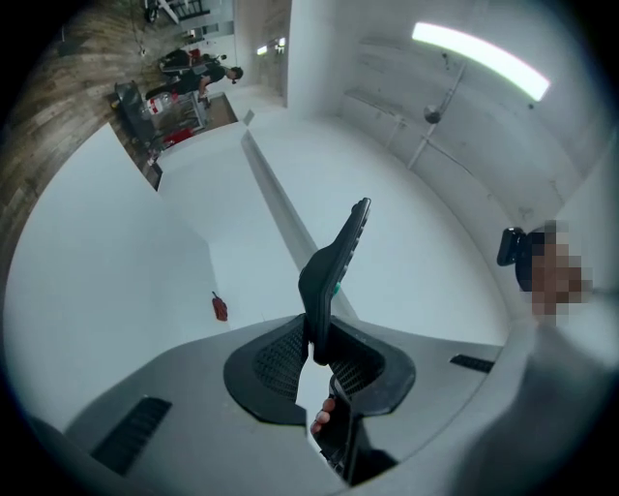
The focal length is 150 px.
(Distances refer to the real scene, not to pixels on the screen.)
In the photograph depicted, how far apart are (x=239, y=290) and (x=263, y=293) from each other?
152 millimetres

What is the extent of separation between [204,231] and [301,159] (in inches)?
38.50

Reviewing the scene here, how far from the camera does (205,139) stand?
129.9 cm

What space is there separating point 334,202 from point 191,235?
36.28 inches

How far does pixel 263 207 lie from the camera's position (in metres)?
1.061

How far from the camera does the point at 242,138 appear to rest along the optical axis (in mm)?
1500

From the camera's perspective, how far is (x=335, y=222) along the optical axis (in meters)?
0.880

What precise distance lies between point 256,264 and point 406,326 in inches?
36.78

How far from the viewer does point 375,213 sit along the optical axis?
0.954 metres

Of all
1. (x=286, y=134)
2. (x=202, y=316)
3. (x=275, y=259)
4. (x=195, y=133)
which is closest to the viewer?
(x=202, y=316)

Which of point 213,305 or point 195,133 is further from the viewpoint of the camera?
point 195,133

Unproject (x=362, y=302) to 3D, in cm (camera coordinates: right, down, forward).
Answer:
(25.6, 28.2, 68.6)

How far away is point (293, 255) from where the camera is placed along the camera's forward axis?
0.910 metres

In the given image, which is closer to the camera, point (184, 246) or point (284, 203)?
point (184, 246)

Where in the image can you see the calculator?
(334,271)

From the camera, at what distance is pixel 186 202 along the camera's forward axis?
1063 mm

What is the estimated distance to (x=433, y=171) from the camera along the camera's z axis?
1.104 m

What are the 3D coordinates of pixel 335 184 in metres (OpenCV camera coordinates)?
(0.179, -0.466, 1.040)
